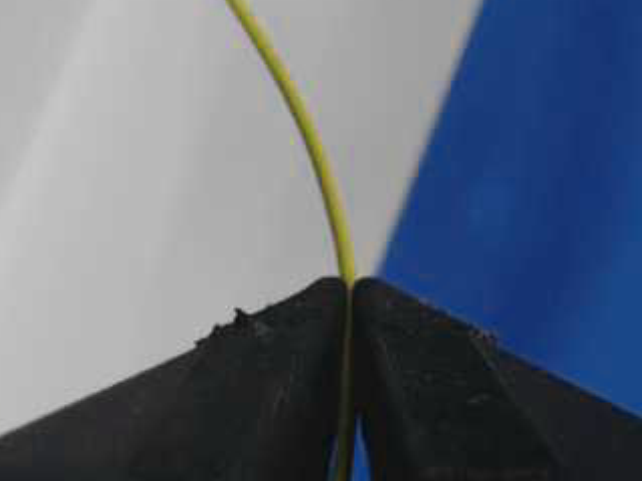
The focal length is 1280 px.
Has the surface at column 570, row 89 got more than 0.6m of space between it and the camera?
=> no
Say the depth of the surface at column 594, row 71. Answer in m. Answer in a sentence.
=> It's 0.311m away.
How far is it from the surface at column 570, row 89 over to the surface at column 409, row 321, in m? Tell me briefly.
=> About 0.185m, straight-line.
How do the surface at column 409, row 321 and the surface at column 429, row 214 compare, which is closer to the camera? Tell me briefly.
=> The surface at column 409, row 321, I think.
